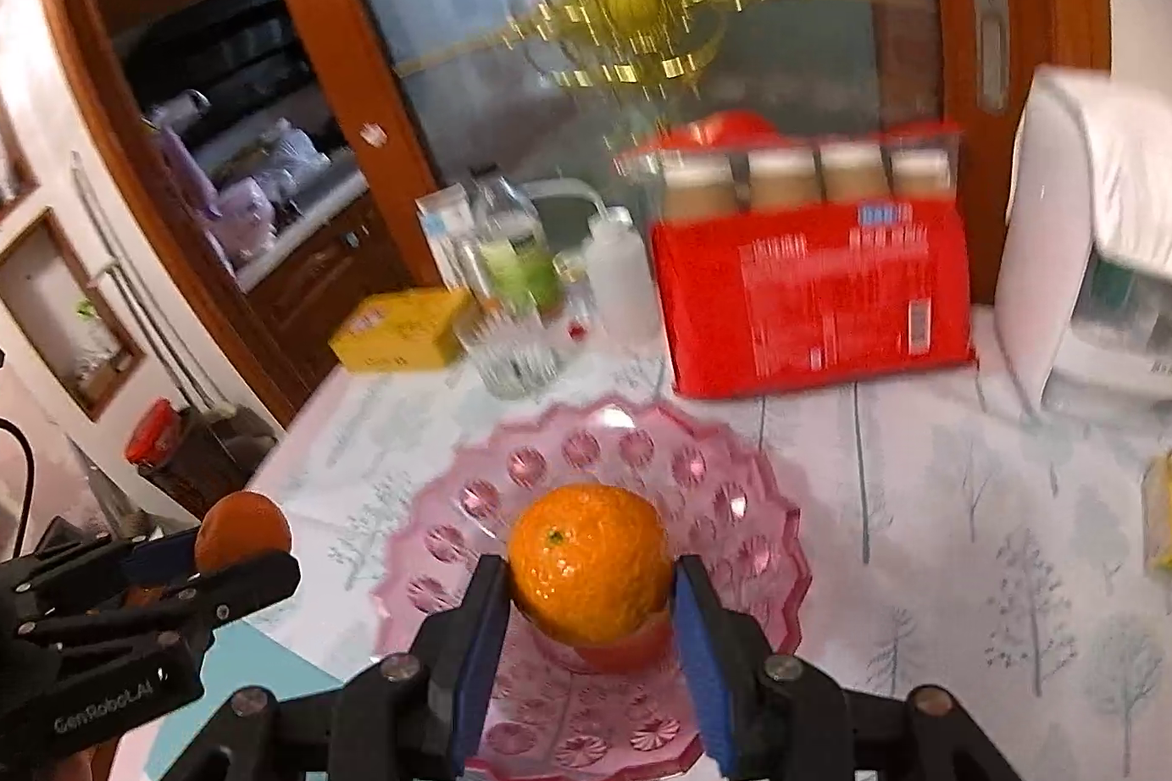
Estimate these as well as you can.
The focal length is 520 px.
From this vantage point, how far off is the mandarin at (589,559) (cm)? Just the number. 10.6
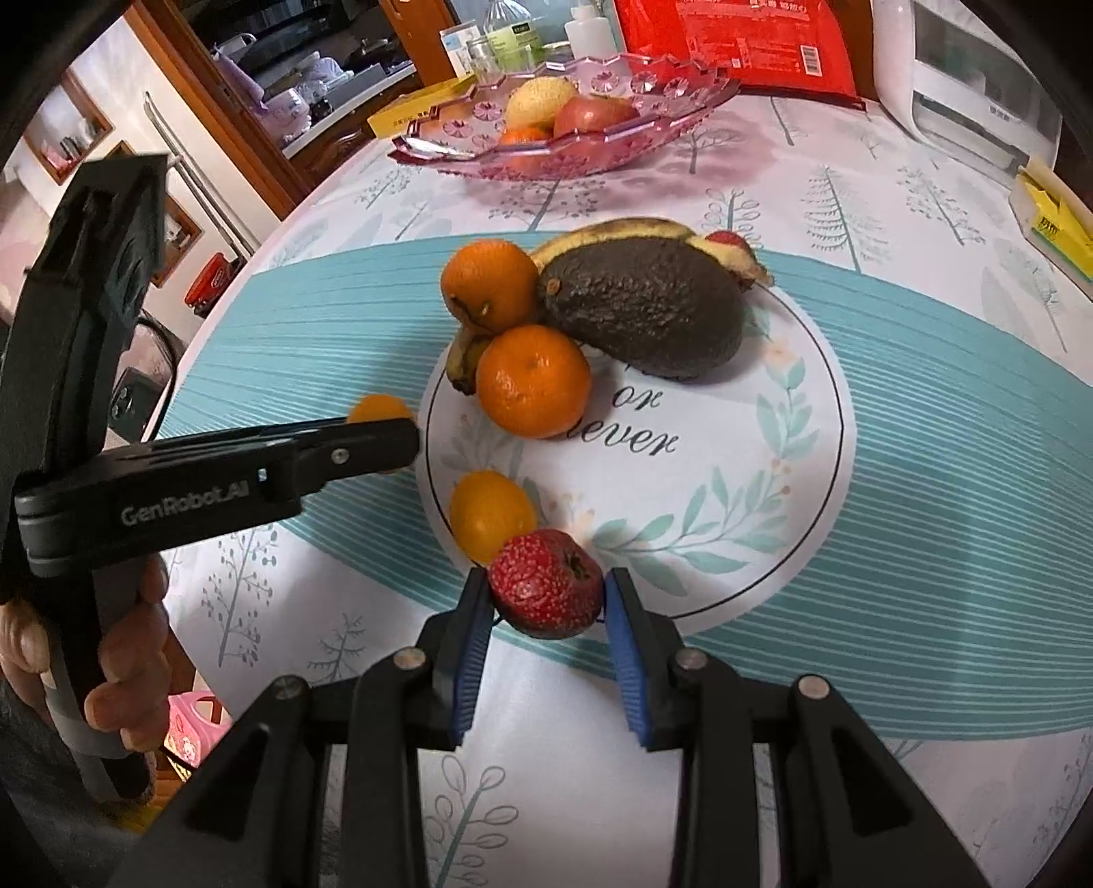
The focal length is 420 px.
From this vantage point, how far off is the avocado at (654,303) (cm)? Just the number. 13.2
